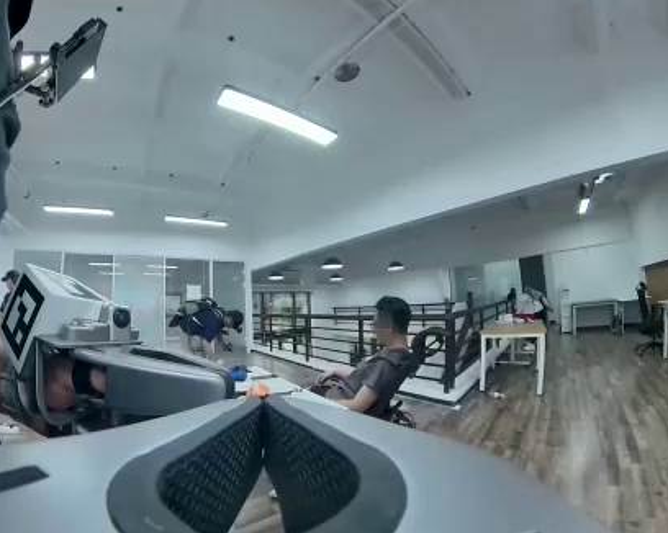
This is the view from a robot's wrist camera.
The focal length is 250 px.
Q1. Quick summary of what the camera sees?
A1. A wide-angle view of a bright office-like space with white walls and ceiling, a dark railing, wood-look flooring, a man sitting in an office chair, someone bending over in the back, and grey gripper parts in the foreground.

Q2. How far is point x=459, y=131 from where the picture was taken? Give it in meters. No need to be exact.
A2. 2.6 metres

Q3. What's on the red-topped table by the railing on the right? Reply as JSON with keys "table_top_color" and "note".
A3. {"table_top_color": "light wood", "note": "The table top isn't red, it's light wood; there are some small items on it, including something red and white."}

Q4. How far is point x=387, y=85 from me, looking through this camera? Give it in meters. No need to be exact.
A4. 2.6 metres

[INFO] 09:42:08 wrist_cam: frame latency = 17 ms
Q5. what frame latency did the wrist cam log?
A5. 17 ms

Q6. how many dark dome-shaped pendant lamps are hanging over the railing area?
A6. There are four dark pendant lamps hanging there.

